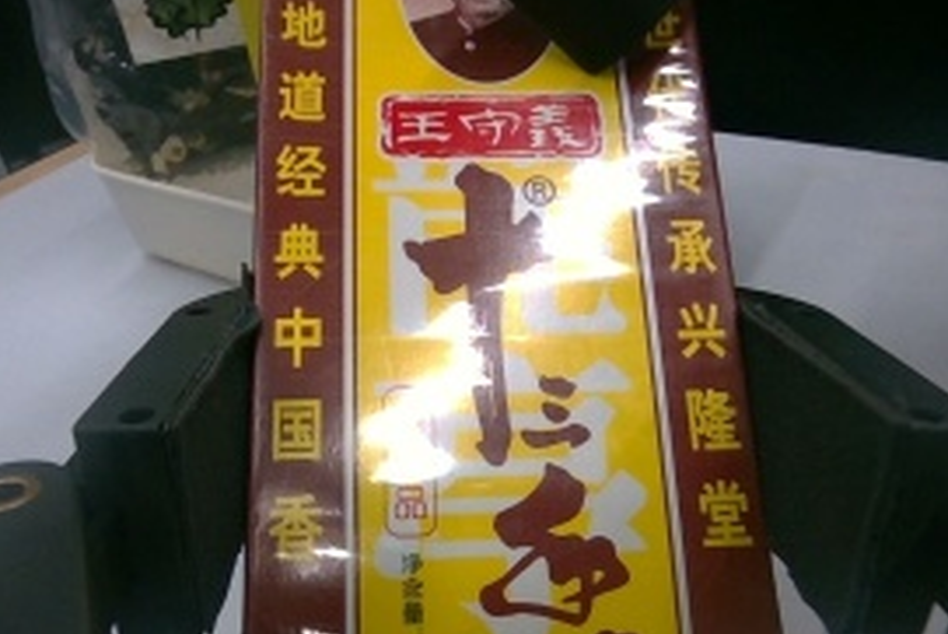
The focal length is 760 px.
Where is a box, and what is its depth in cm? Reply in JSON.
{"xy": [508, 544], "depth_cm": 7.6}
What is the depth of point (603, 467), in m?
0.079
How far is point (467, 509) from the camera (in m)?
0.077
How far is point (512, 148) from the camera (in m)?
0.089
